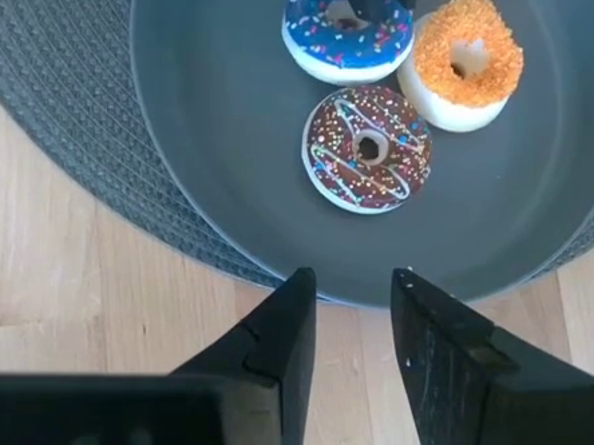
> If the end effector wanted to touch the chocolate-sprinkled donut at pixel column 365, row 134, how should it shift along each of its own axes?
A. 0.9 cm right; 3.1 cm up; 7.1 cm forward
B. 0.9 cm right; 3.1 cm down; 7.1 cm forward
A
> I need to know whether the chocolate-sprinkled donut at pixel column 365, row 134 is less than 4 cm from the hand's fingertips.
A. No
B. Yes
A
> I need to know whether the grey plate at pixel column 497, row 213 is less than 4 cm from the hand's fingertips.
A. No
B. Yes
A
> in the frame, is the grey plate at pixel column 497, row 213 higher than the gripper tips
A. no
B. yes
B
